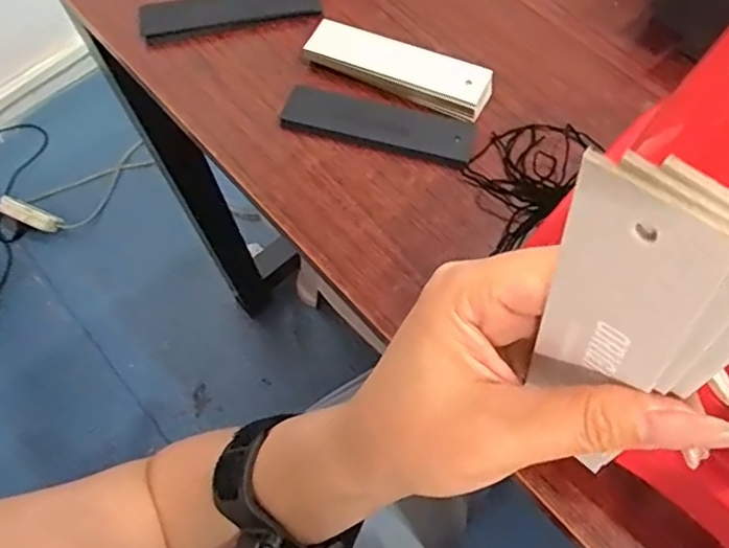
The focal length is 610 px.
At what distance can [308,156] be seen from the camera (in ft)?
1.301

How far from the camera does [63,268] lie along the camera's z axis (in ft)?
3.991

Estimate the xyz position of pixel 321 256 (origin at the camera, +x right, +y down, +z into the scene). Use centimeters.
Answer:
(-2.6, -1.0, 36.1)

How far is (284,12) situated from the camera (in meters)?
0.453

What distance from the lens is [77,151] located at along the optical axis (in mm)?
1361

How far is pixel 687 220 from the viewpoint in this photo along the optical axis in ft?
0.349

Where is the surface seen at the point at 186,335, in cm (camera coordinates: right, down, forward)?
(-32.9, 11.3, 113.2)

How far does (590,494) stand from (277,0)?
0.386 meters

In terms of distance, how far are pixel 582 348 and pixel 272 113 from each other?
1.018 feet

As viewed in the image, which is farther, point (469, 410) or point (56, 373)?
point (56, 373)

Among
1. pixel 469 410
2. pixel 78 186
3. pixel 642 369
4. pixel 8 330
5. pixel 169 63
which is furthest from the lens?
pixel 78 186

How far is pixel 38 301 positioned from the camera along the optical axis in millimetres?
1181

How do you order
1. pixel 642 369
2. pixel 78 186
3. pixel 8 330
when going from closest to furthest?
pixel 642 369, pixel 8 330, pixel 78 186

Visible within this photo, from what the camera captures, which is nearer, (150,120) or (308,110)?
(308,110)

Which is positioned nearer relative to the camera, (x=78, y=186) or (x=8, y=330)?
(x=8, y=330)

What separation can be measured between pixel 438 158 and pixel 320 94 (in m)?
0.092

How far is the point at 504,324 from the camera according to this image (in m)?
0.169

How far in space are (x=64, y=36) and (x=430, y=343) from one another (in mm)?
1340

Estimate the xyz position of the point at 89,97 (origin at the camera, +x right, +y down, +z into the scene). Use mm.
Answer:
(-612, -391, 1363)

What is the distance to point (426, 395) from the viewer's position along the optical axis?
0.173m

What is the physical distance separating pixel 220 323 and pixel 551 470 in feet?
3.001

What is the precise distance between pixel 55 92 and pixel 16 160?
6.74 inches

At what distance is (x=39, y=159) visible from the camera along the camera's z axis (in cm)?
133.3
